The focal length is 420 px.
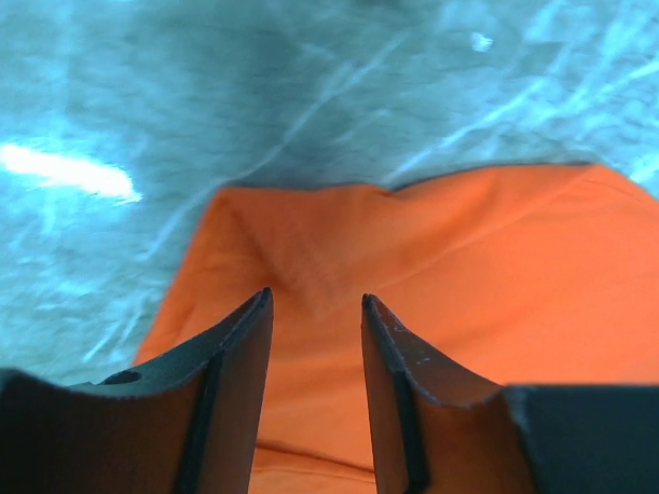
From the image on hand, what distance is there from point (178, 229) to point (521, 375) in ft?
0.743

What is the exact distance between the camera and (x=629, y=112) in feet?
0.664

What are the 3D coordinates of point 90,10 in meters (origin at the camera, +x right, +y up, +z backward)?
(-0.073, 0.073, -0.130)

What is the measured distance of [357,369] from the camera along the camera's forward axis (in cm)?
22.3

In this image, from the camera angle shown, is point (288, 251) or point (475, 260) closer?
point (288, 251)

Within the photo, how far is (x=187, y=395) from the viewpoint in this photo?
0.213ft

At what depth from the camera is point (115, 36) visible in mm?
134

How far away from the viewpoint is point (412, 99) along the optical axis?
170 mm

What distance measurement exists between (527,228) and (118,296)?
0.196 metres

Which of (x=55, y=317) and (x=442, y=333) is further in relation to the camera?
(x=442, y=333)

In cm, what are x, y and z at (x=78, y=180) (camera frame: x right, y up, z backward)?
(-8.9, 2.3, -14.9)

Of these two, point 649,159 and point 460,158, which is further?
point 649,159

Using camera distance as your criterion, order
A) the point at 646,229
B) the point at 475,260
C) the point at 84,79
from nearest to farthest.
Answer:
the point at 84,79 → the point at 475,260 → the point at 646,229

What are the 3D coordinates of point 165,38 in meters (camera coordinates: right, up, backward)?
(-0.054, 0.068, -0.138)

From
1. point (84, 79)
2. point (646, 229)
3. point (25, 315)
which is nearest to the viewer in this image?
point (84, 79)

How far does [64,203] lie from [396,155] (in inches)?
5.06

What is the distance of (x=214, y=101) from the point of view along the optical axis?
15.0cm

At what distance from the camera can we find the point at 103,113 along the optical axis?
0.142 m

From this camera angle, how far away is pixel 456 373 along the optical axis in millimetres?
80

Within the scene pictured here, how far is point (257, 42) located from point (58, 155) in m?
0.078

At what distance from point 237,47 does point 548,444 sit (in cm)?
14.9

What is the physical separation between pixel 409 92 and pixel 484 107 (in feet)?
0.121

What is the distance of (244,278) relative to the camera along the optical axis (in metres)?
0.180
